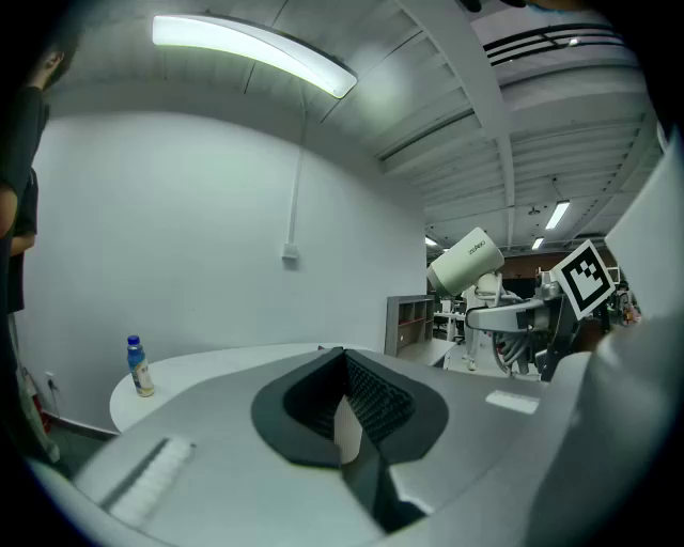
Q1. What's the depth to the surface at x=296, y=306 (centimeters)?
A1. 106.7 centimeters

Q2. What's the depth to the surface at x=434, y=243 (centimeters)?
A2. 371.4 centimeters

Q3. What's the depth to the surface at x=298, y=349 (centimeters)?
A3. 92.0 centimeters

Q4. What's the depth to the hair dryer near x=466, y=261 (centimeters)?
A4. 20.4 centimeters

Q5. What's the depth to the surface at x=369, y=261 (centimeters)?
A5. 151.3 centimeters

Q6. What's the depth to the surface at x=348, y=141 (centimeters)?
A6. 143.6 centimeters

